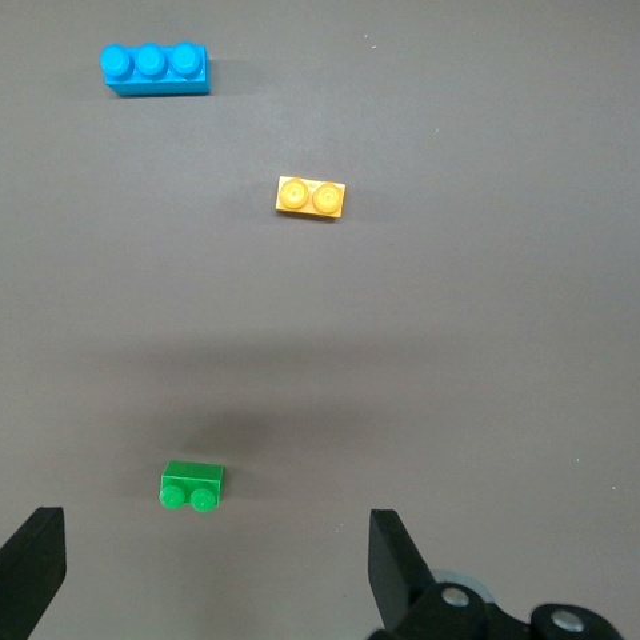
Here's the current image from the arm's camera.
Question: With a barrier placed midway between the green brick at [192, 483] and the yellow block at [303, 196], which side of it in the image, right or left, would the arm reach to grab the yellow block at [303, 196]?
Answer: right

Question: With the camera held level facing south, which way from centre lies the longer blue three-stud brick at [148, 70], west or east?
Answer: east

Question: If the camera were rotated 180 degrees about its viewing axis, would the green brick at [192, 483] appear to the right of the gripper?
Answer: yes

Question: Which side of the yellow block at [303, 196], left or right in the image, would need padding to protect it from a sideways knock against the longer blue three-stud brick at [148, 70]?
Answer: left

